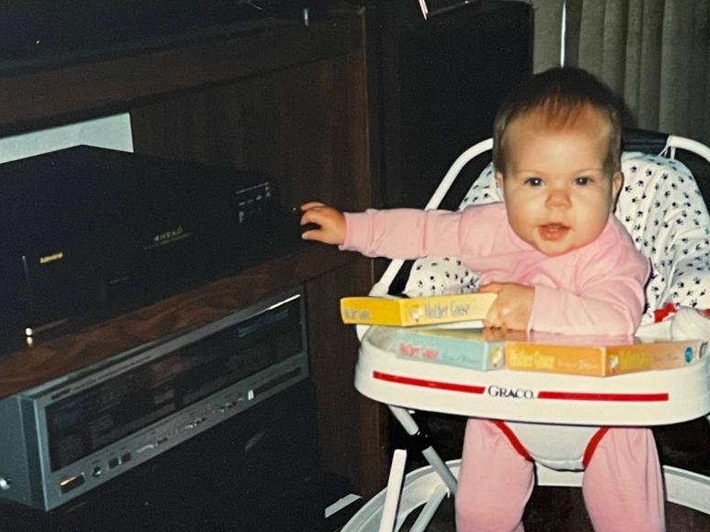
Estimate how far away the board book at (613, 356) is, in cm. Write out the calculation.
Opposite edges: (503, 359), (697, 359)
True size ≈ 19.1 cm
Apparent size = 697 − 503 = 194 px
Focal length ≈ 1190 px
Depth = focal length × true size / apparent size = 1190 × 19.1 / 194 = 117.2 cm
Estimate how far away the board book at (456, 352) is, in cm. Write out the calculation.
Opposite edges: (395, 348), (503, 350)
True size ≈ 11.0 cm
Apparent size = √((503 − 395)² + (350 − 348)²) = 108 px
Depth = focal length × true size / apparent size = 1190 × 11.0 / 108 = 121.2 cm
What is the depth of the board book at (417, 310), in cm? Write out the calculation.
Opposite edges: (339, 313), (490, 308)
True size ≈ 16.0 cm
Apparent size = √((490 − 339)² + (313 − 308)²) = 151 px
Depth = focal length × true size / apparent size = 1190 × 16.0 / 151 = 126.1 cm
